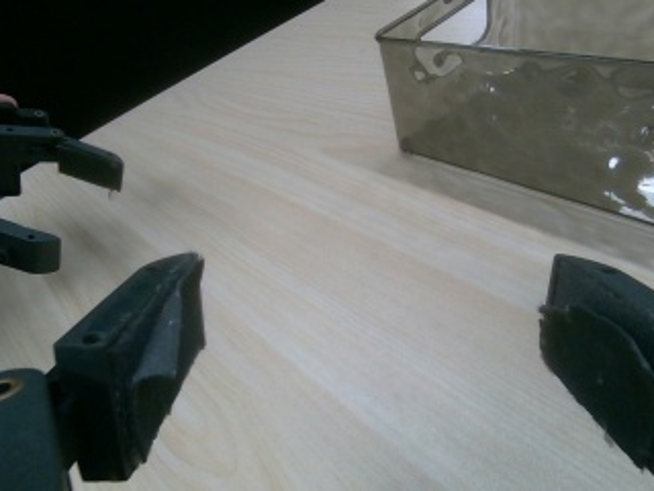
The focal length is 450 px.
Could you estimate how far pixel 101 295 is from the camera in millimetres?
274

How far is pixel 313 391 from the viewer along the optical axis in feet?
0.619

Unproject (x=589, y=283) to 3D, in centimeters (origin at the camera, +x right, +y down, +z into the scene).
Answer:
(4.9, 0.7, 8.3)

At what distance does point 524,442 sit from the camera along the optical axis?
153 millimetres

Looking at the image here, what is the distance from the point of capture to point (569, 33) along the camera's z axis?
1.033 ft

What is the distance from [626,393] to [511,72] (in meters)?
0.167

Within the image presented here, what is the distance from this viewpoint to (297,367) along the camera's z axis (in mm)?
200

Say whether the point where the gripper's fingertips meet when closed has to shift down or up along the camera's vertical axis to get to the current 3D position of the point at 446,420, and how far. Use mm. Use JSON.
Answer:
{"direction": "down", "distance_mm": 59}

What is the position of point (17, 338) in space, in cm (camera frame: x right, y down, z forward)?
(-18.4, 5.5, 26.3)

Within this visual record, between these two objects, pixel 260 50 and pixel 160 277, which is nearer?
pixel 160 277

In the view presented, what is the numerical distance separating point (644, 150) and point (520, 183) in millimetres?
65

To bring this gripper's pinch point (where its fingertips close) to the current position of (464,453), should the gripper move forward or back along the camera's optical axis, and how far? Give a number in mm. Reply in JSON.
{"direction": "forward", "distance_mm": 44}

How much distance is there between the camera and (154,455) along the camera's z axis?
0.612 feet

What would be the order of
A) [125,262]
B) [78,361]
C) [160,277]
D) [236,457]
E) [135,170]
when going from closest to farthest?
[78,361] < [160,277] < [236,457] < [125,262] < [135,170]

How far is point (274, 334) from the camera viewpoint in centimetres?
21.6

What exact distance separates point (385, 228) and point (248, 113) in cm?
21.8

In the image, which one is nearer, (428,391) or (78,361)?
(78,361)

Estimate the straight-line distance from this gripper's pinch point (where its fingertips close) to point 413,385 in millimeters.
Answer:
87

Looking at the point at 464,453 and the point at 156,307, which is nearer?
the point at 156,307

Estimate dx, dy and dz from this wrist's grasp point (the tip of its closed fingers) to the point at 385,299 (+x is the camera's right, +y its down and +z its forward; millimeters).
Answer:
(18, 20, 102)

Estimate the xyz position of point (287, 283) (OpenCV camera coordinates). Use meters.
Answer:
(-0.021, 0.020, 0.239)

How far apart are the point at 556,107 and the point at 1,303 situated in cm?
34.6

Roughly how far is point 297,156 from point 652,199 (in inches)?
8.65

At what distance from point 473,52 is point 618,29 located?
6.31 inches

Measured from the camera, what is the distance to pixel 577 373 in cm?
8.6

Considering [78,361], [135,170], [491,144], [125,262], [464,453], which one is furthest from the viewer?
[135,170]

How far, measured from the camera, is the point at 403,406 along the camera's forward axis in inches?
6.85
